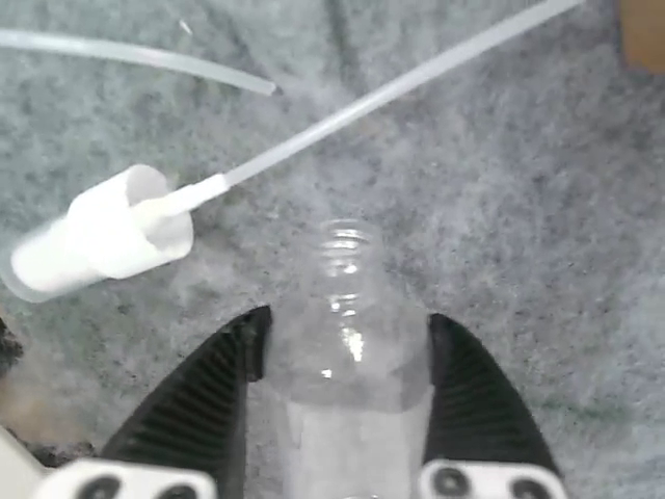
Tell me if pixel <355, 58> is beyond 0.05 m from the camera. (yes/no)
yes
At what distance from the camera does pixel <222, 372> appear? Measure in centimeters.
10.8 cm
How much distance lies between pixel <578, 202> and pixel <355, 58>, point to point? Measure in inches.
2.8 in
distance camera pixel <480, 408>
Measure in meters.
0.095 m
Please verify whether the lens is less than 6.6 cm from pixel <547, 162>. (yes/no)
no
